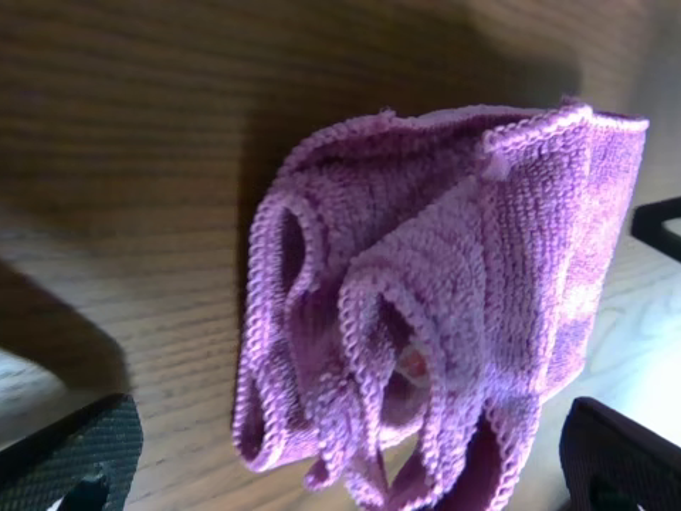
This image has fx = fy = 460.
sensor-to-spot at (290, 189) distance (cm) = 10.1
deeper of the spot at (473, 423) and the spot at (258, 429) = spot at (258, 429)
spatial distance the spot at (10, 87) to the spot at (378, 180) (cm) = 7.1
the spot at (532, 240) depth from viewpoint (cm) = 9.6
